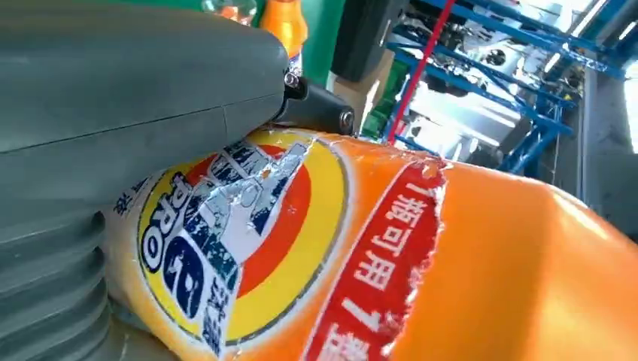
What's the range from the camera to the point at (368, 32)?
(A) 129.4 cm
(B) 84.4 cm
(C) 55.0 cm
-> (B) 84.4 cm
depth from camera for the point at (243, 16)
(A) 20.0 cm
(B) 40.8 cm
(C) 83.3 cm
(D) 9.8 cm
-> (B) 40.8 cm
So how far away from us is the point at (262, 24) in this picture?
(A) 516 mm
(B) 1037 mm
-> (A) 516 mm
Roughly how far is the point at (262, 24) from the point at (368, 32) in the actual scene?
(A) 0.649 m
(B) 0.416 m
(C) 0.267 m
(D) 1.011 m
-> (B) 0.416 m
